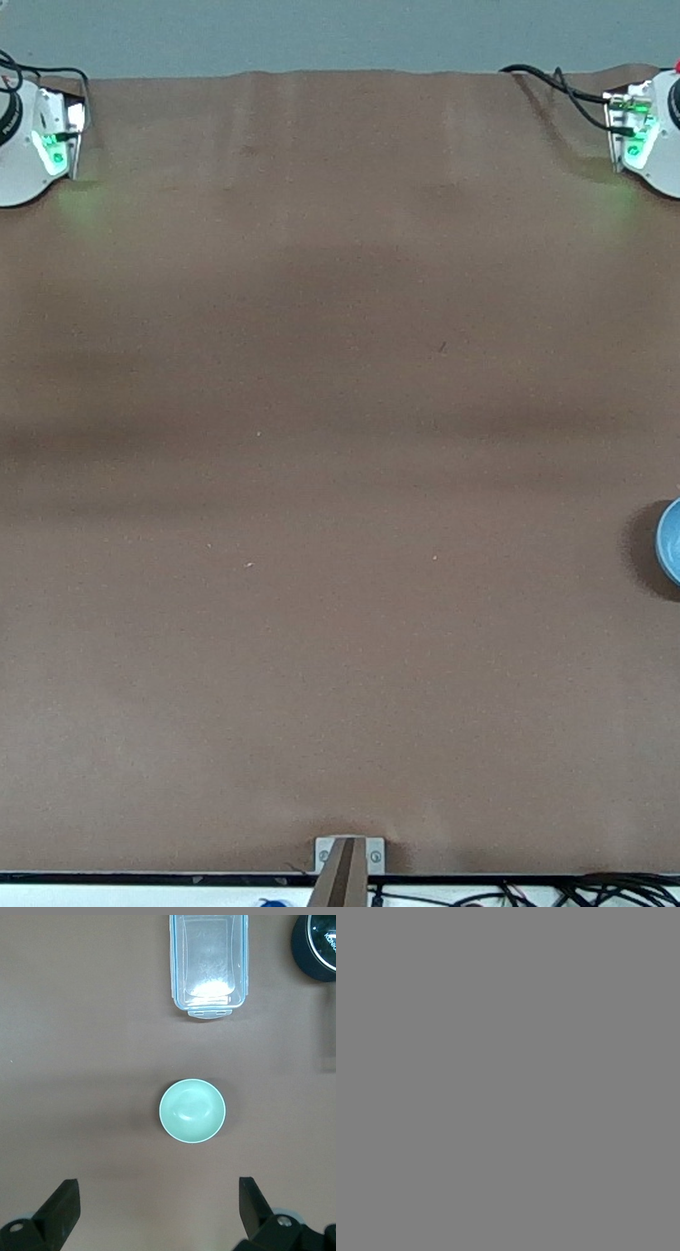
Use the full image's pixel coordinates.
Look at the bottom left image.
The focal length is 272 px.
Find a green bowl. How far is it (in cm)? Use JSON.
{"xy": [192, 1112], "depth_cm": 59.8}
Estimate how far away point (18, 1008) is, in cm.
57.5
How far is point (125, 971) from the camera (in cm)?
55.7
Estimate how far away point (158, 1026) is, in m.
0.57
